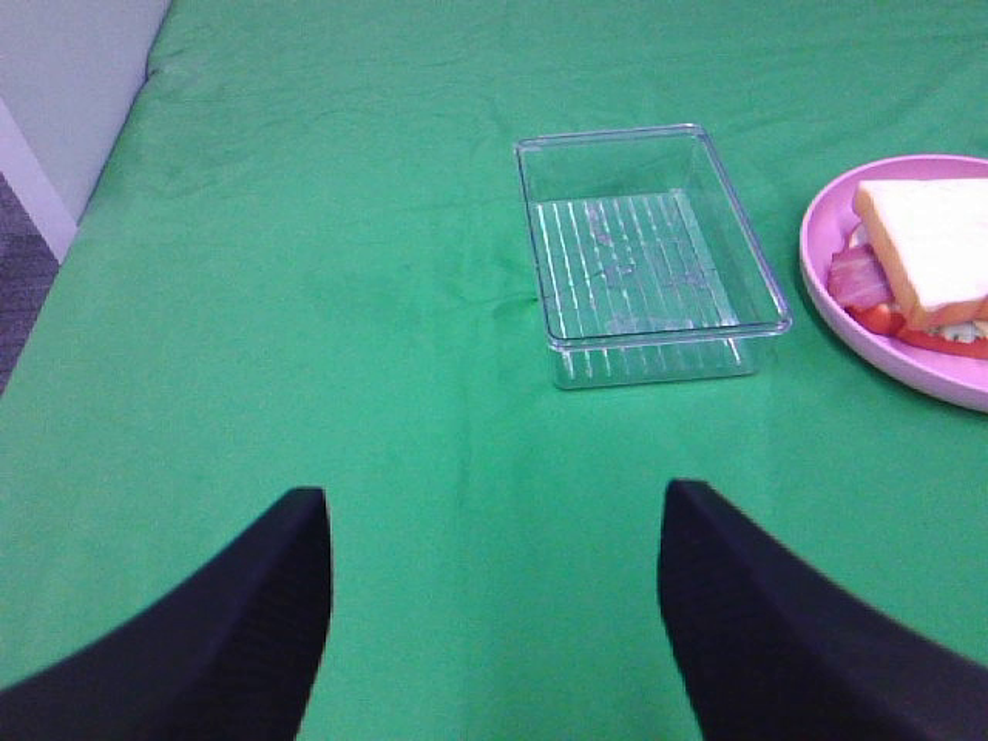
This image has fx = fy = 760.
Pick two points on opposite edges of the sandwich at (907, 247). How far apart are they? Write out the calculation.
Real size ≈ 10.2 cm
Endpoints: (907, 181), (907, 343)
Apparent size = 343 - 181 = 162 px
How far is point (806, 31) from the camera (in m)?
0.708
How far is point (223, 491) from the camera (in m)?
0.410
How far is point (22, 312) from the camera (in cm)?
54.6
